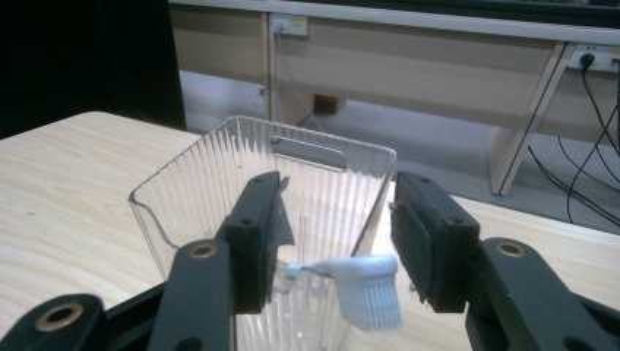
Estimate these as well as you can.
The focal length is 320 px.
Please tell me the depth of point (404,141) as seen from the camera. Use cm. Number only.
199.2
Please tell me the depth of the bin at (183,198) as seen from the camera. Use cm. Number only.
18.5
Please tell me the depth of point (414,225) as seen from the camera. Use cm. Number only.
8.6
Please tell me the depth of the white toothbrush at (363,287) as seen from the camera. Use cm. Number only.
5.5
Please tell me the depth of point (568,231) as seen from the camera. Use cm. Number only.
30.3
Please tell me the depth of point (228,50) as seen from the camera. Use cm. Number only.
153.4
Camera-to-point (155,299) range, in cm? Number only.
6.5
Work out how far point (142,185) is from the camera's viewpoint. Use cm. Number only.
15.4
